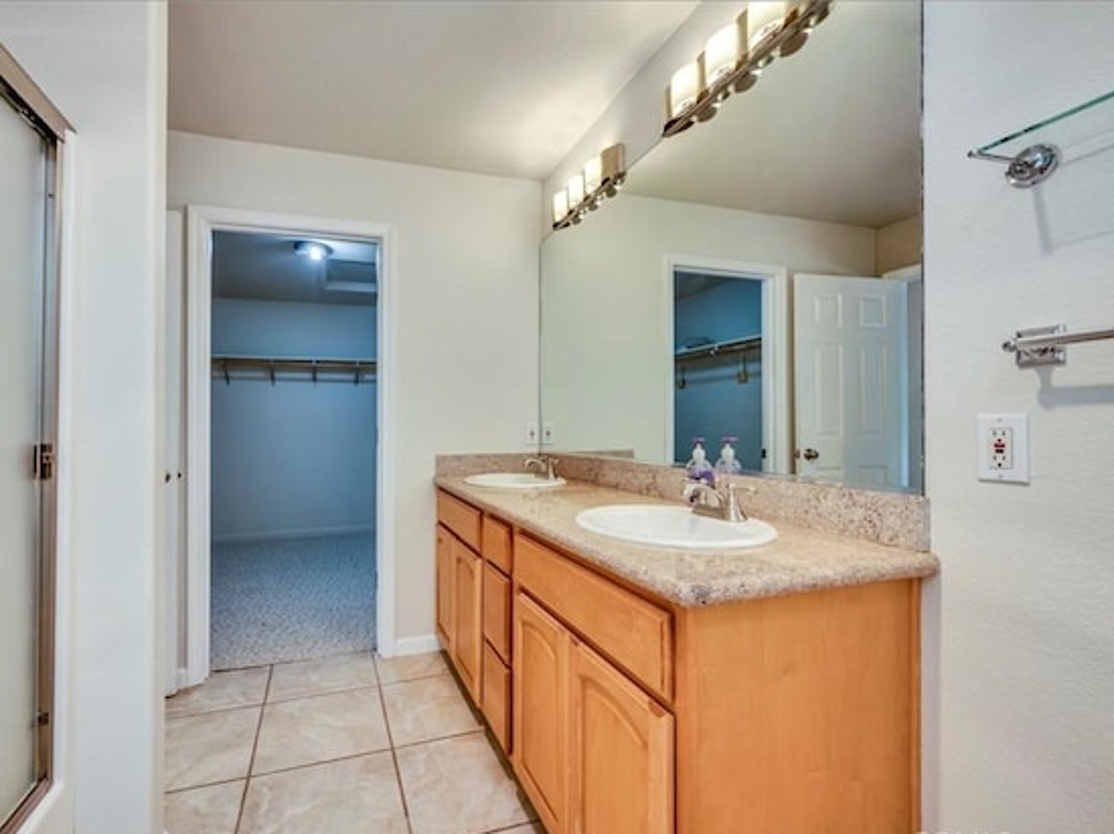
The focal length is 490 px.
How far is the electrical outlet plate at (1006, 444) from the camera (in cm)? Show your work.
Endpoints: (1003, 413), (1003, 483)
Real size ≈ 11.9 cm
Size in the image = 483 - 413 = 70 px
Distance = focal length * real size / size in the image = 490 * 11.9 / 70 = 83.3 cm
